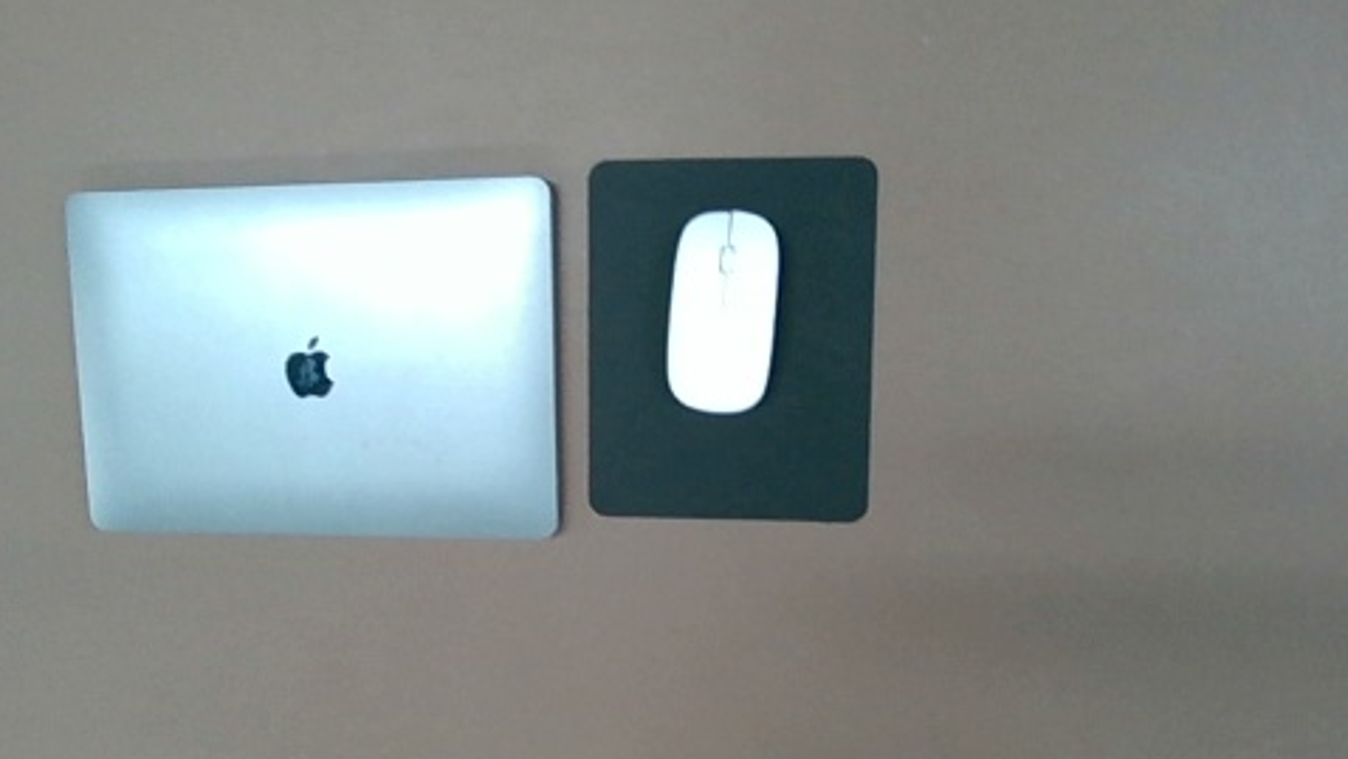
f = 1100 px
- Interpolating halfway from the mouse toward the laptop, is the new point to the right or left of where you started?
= left
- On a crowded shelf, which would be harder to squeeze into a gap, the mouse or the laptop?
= the laptop
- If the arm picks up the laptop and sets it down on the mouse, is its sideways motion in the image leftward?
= no
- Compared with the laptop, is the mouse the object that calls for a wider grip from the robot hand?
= no
